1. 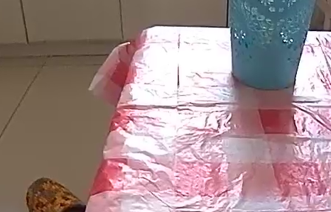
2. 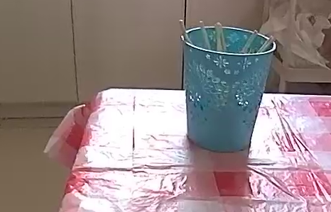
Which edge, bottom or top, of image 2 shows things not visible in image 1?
Top

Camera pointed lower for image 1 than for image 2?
Yes

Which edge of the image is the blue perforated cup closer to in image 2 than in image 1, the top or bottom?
Bottom

